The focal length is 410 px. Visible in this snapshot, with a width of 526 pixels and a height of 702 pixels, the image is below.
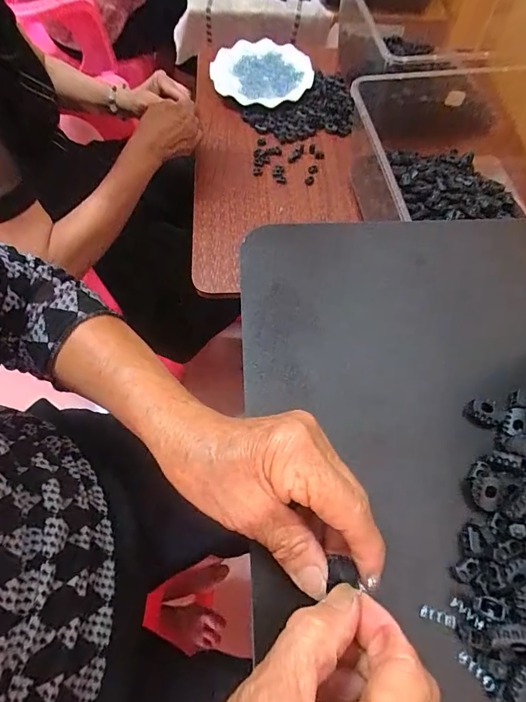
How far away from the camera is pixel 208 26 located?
0.985 meters

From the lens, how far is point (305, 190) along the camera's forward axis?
0.653m

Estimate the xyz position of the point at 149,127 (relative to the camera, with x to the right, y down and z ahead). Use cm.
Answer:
(-16.4, -32.5, 59.2)

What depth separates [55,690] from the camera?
0.783 ft

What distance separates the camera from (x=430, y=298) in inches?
15.22

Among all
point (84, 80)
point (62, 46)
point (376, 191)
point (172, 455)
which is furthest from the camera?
point (62, 46)

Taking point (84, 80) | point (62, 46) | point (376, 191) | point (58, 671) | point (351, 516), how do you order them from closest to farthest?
1. point (351, 516)
2. point (58, 671)
3. point (376, 191)
4. point (84, 80)
5. point (62, 46)

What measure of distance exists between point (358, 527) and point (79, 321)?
220 millimetres

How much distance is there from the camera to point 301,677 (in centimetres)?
15.2

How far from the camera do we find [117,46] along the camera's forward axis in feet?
3.865

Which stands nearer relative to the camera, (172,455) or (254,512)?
(254,512)

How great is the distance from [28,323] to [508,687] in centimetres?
35.6

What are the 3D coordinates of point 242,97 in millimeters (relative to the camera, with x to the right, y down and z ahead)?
(-37, -455, 733)

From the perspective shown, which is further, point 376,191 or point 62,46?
point 62,46

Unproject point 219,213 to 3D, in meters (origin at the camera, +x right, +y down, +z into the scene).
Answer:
(-0.068, -0.213, 0.635)

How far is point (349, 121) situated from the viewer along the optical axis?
0.695 metres

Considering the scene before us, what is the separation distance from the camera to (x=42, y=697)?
0.763 feet

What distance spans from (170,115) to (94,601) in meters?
0.616

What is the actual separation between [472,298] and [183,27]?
38.44 inches

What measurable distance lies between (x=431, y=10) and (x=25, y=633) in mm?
1173

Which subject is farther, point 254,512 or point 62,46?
point 62,46

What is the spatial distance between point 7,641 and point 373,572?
198mm

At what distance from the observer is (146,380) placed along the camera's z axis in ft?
0.792
